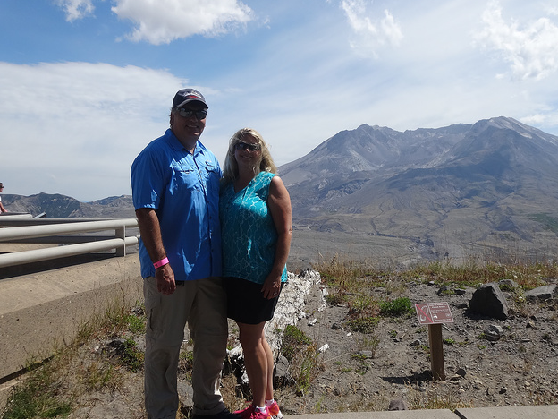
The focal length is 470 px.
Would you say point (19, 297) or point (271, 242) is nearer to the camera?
point (271, 242)

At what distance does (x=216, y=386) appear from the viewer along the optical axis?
3032 millimetres

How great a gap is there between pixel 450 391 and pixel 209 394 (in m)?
2.27

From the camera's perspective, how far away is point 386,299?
747 cm

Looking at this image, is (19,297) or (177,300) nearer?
(177,300)

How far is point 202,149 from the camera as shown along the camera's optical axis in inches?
126

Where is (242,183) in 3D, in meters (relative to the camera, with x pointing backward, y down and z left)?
(-3.05, -0.16, 0.23)

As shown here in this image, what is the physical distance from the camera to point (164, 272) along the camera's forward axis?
8.76ft

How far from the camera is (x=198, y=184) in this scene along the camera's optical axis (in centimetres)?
292

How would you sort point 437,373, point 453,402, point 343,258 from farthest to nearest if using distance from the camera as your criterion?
point 343,258, point 437,373, point 453,402

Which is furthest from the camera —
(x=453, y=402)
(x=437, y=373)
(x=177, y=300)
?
(x=437, y=373)

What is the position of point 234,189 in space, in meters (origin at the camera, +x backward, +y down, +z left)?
(-3.06, -0.13, 0.29)

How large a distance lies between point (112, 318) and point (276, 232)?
288cm

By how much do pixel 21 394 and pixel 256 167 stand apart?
2.51 m

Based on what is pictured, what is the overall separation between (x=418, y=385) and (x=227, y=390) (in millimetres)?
1757

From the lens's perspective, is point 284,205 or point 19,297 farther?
point 19,297

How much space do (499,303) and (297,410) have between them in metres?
3.59

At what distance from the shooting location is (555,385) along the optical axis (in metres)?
4.05

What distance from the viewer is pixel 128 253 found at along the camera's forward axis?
672 cm

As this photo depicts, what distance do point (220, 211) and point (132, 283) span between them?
3.10 m

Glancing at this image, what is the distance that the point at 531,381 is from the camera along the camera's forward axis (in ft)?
13.5

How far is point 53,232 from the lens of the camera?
190 inches

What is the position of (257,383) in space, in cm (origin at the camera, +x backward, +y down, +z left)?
(-291, 108, 13)
